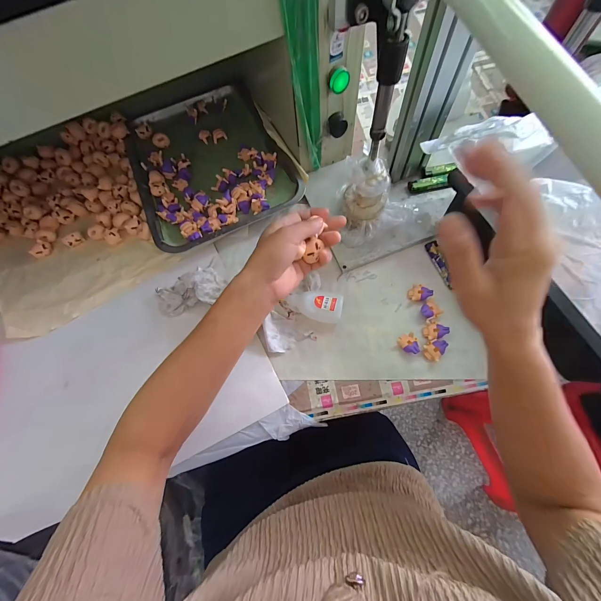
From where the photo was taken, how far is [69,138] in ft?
1.630

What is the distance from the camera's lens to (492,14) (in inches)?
5.47

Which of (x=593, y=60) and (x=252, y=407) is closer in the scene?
(x=252, y=407)

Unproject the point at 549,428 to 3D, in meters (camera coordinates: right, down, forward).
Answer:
(0.218, 0.112, 0.235)

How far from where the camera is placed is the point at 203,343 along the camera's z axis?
284mm

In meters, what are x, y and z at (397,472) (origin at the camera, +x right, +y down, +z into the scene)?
(0.141, 0.250, 0.390)

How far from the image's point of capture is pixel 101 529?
0.635 ft

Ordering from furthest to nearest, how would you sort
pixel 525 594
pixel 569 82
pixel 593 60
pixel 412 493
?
pixel 593 60 → pixel 412 493 → pixel 525 594 → pixel 569 82

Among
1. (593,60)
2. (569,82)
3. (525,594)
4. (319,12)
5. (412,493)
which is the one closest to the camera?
(569,82)

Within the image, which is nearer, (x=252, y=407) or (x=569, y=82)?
(x=569, y=82)

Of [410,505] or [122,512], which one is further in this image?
[410,505]

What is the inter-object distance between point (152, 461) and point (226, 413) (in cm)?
11.3

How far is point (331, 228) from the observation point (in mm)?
344

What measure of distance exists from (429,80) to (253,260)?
296mm

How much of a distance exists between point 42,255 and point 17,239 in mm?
76

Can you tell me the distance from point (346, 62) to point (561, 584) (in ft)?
1.838

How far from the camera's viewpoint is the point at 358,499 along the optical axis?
0.326m

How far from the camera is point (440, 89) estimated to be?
0.335 metres

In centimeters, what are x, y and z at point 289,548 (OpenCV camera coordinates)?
(-1.2, 27.4, 29.8)

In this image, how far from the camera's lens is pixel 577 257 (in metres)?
0.317

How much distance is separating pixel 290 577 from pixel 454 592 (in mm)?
121

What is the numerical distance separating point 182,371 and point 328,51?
1.353 ft

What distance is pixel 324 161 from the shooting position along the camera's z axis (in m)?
0.488
